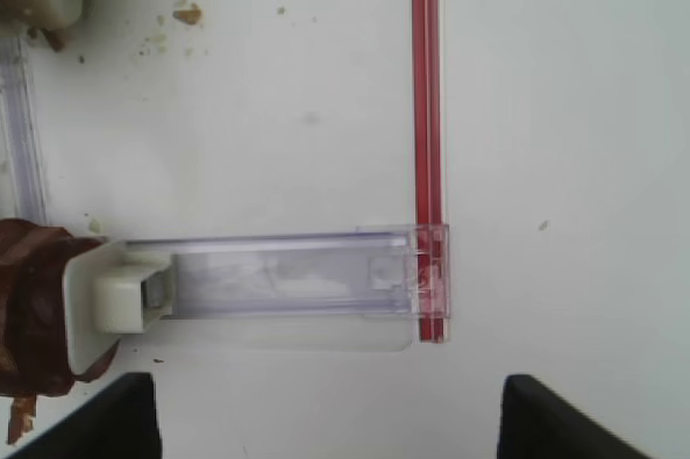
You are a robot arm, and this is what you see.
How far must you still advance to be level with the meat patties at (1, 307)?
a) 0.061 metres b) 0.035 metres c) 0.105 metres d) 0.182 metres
a)
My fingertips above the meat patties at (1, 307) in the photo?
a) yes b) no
b)
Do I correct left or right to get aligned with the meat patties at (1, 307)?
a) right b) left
b)
